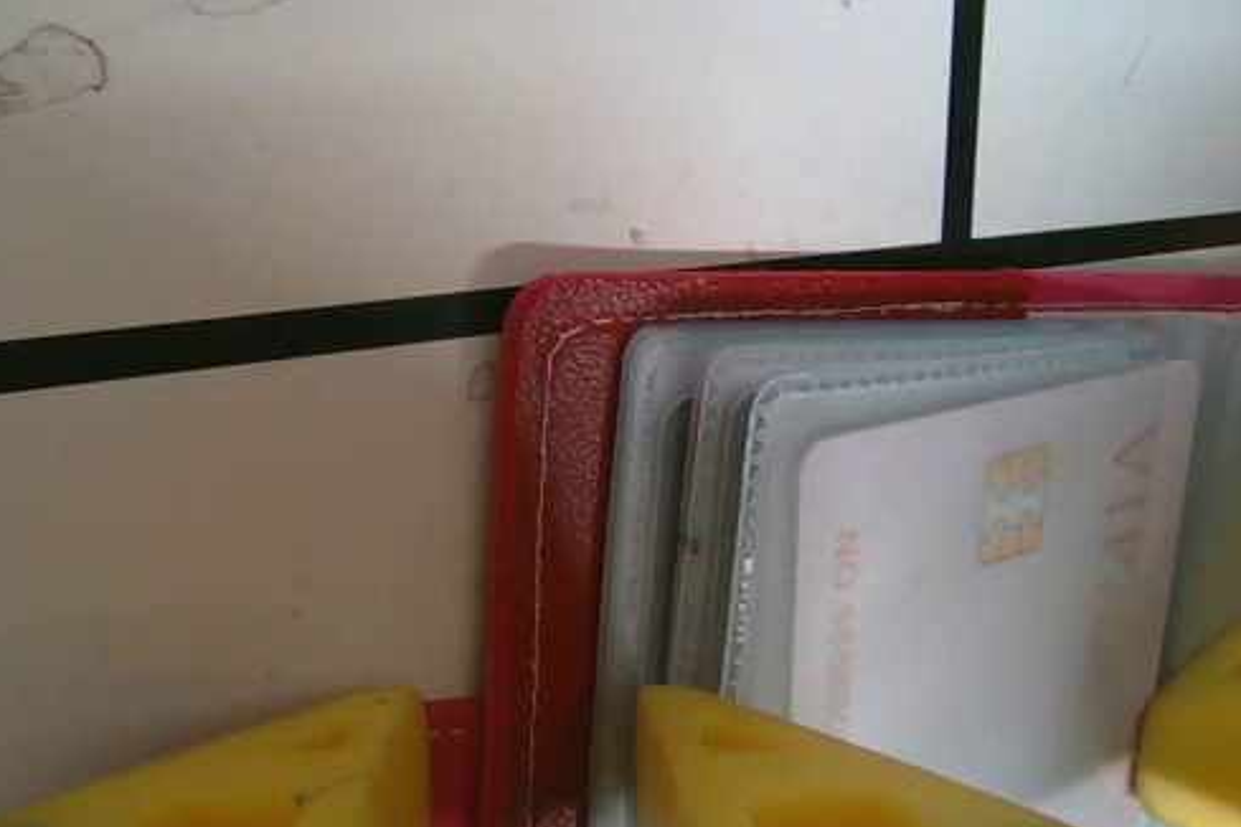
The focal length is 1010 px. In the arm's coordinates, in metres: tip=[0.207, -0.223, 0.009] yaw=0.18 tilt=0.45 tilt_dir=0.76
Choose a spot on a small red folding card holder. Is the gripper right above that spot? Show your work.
Small red folding card holder: at (569, 328)
Spot straight below the gripper: (525, 731)
Offset right in the image ≈ 0.004 m
Offset up in the image ≈ 0.038 m
Image right, in the arm's axes = (cos(yaw), sin(yaw)) = (cos(0.18), sin(0.18)) = (0.984, 0.179)
Image up, in the arm's axes = (-sin(yaw), cos(yaw)) = (-0.179, 0.984)
Move = offset right · image right + offset up · image up = 0.004 · (0.984, 0.179) + 0.038 · (-0.179, 0.984) = (-0.003, 0.038) m
New position = tip + move = (0.207, -0.223) + (-0.003, 0.038) = (0.204, -0.185) m
Distance to move = √((-0.003)² + 0.038²) = 0.038 m
Lined up (within 0.02 m)? 0.038 ≥ 0.02, so no
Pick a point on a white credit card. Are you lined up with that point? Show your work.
White credit card: at (985, 549)
Spot straight below the gripper: (525, 731)
Offset right in the image ≈ 0.044 m
Offset up in the image ≈ 0.015 m
Image right, in the arm's axes = (cos(yaw), sin(yaw)) = (cos(0.18), sin(0.18)) = (0.984, 0.179)
Image up, in the arm's axes = (-sin(yaw), cos(yaw)) = (-0.179, 0.984)
Move = offset right · image right + offset up · image up = 0.044 · (0.984, 0.179) + 0.015 · (-0.179, 0.984) = (0.041, 0.023) m
New position = tip + move = (0.207, -0.223) + (0.041, 0.023) = (0.248, -0.200) m
Distance to move = √(0.041² + 0.023²) = 0.047 m
Lined up (within 0.02 m)? 0.047 ≥ 0.02, so no
